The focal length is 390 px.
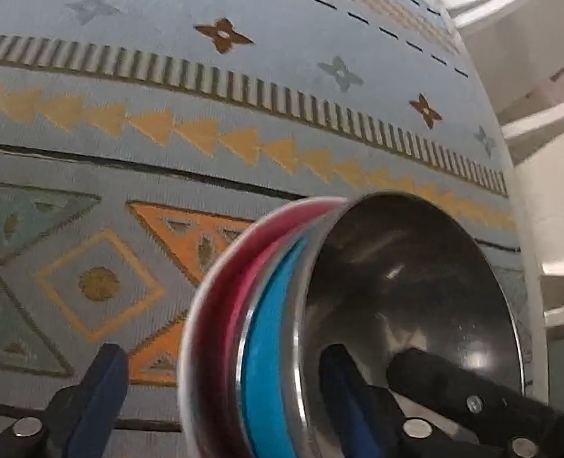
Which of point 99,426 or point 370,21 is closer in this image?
point 99,426

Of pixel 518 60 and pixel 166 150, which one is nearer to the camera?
pixel 166 150

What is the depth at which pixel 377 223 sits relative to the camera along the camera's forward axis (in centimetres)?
12.7

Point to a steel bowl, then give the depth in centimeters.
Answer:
[408,309], 14.3 centimeters

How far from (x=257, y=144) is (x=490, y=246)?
0.220m

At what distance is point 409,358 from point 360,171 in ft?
0.493

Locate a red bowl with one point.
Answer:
(219, 335)

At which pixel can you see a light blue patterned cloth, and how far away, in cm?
(125,39), 20.5 cm

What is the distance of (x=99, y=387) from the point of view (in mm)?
84

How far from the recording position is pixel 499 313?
137mm

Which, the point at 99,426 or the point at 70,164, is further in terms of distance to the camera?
the point at 70,164

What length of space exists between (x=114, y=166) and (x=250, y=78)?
0.109 meters

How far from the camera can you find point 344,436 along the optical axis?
0.293 feet

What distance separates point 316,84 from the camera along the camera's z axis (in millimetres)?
264

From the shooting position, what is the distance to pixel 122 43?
0.665 feet

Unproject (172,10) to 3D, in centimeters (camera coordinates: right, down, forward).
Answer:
(-7.0, -15.3, 23.1)

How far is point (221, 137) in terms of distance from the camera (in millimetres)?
210

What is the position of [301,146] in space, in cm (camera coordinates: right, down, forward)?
(1.3, -5.1, 23.5)

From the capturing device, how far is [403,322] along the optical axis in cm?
14.3

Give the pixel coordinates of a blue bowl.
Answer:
(273, 386)

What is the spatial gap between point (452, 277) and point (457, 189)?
0.187 m
